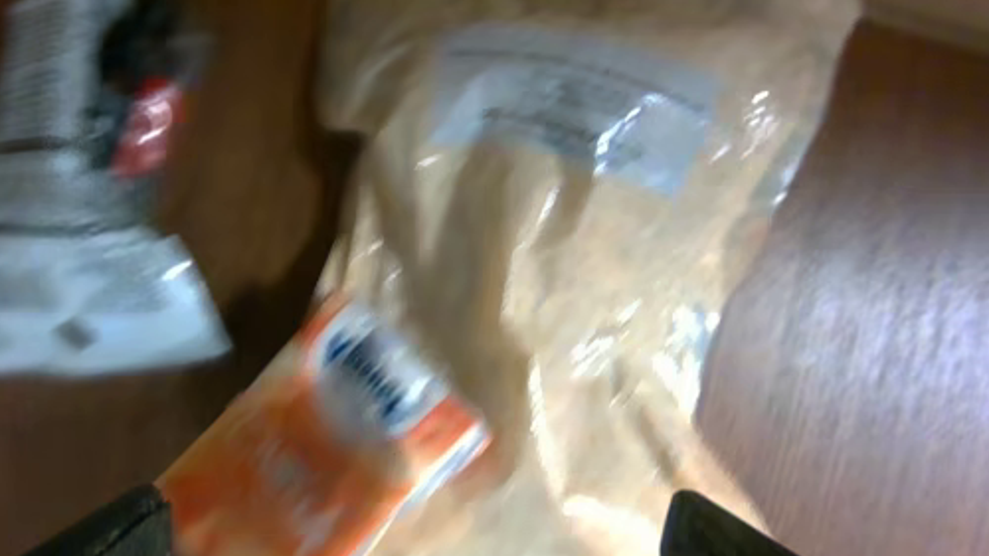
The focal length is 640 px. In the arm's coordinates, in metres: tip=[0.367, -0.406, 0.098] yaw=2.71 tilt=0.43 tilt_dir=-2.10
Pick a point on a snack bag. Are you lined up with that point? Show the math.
Snack bag: pixel (329, 450)
Going straight down, the gripper lands at: (403, 438)
Error right in the picture ~ -0.018 m
Error up in the picture ~ -0.003 m
Picture right, in the arm's axes = (cos(yaw), sin(yaw)) = (cos(2.71), sin(2.71)) = (-0.908, 0.418)
Picture up, in the arm's axes = (-sin(yaw), cos(yaw)) = (-0.418, -0.908)
Move = error right * picture right + error up * picture up = -0.018 * (-0.908, 0.418) + (-0.003) * (-0.418, -0.908) = (0.018, -0.005) m
Target = tip + move = (0.367, -0.406) + (0.018, -0.005) = (0.385, -0.411) m
Distance to move = sqrt(0.018**2 + (-0.005)**2) = 0.019 m
Lined up (within 0.02 m)? 0.019 < 0.02, so yes
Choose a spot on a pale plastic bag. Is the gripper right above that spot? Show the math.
Pale plastic bag: pixel (580, 103)
Going straight down, the gripper lands at: (403, 438)
Error right in the picture ~ 0.047 m
Error up in the picture ~ 0.083 m
Picture right, in the arm's axes = (cos(yaw), sin(yaw)) = (cos(2.71), sin(2.71)) = (-0.908, 0.418)
Picture up, in the arm's axes = (-sin(yaw), cos(yaw)) = (-0.418, -0.908)
Move = error right * picture right + error up * picture up = 0.047 * (-0.908, 0.418) + 0.083 * (-0.418, -0.908) = (-0.077, -0.056) m
Target = tip + move = (0.367, -0.406) + (-0.077, -0.056) = (0.290, -0.462) m
Distance to move = sqrt((-0.077)**2 + (-0.056)**2) = 0.095 m
Lined up (within 0.02 m)? 0.095 >= 0.02, so no
